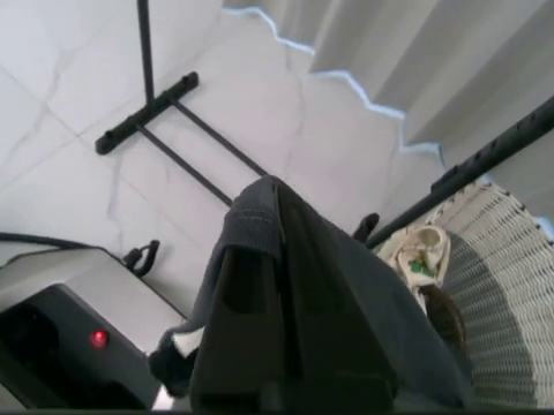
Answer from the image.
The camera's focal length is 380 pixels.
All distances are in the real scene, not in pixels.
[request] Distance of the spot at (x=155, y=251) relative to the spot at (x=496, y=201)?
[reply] 763 mm
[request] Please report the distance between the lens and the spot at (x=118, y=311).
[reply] 628 mm
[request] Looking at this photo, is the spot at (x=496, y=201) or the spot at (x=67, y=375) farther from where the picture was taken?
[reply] the spot at (x=496, y=201)
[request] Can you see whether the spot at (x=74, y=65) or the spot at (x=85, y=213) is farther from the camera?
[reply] the spot at (x=74, y=65)
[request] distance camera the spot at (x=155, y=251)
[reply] 936 mm
